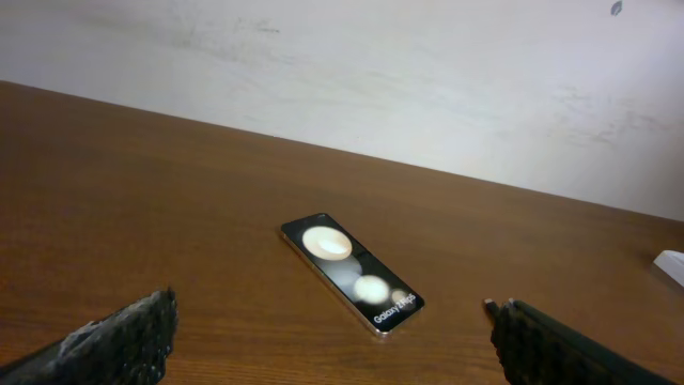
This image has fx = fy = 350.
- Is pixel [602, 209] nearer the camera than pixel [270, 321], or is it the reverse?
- pixel [270, 321]
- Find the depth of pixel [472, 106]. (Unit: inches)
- 24.4 inches
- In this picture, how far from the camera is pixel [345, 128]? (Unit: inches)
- 24.6 inches
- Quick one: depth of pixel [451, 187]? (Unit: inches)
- 24.6 inches
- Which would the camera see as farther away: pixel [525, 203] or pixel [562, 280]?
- pixel [525, 203]
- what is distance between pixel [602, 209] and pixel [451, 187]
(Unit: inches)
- 14.9 inches
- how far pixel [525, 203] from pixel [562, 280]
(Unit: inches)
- 8.7 inches
